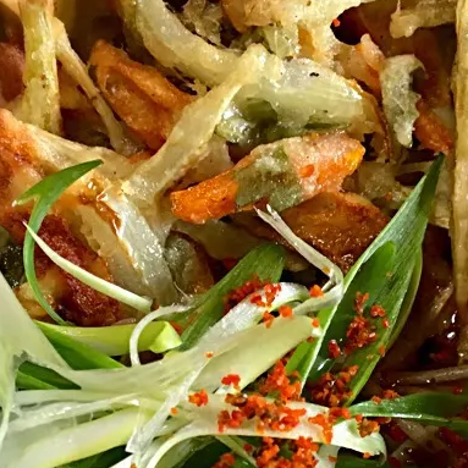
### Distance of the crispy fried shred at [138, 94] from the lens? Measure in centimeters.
24.6cm

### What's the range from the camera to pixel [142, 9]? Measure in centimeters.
24.5cm

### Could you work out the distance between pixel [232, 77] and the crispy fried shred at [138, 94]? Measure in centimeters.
1.9cm

